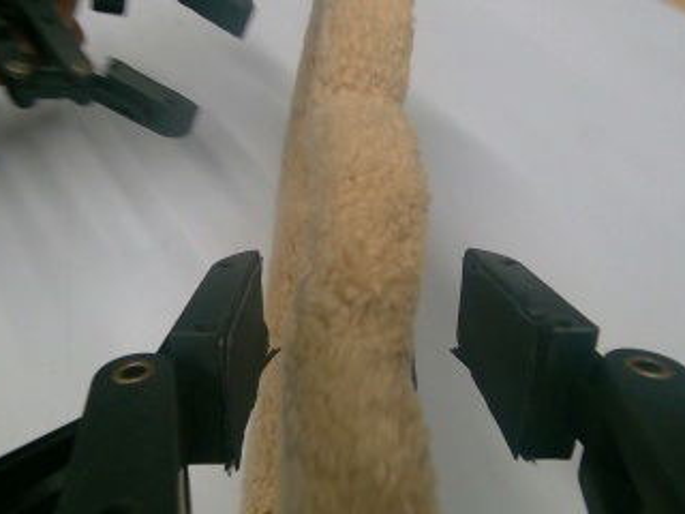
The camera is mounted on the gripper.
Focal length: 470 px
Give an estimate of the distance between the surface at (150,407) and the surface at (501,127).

270 millimeters

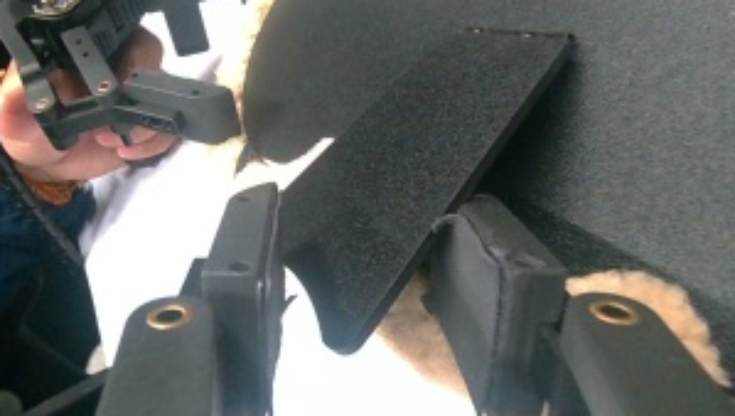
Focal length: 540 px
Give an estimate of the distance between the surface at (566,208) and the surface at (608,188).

10 millimeters

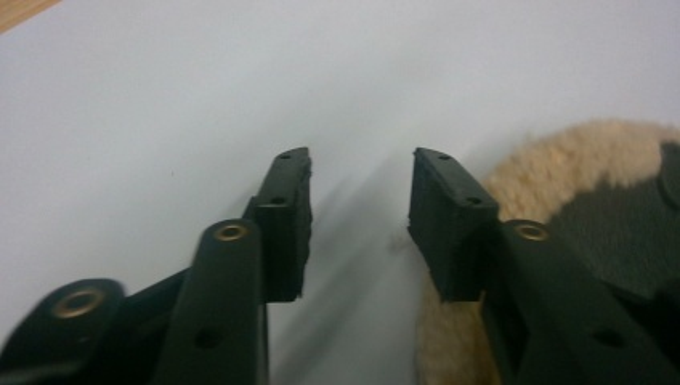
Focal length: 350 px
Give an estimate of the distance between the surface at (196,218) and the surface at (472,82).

123 millimeters

